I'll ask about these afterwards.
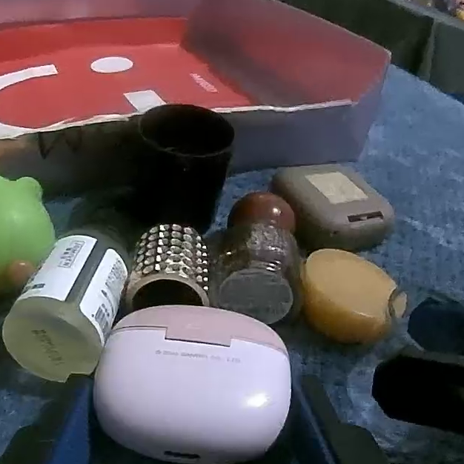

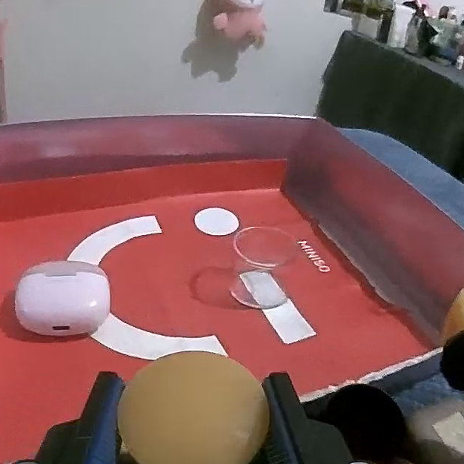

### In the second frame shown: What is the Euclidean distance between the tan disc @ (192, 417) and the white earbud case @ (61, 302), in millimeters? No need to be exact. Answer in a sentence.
I'd say 138 millimetres.

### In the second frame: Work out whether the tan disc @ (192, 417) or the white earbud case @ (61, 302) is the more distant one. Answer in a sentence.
The white earbud case is further.

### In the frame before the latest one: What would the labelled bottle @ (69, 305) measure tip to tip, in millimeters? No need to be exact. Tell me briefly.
close to 42 millimetres

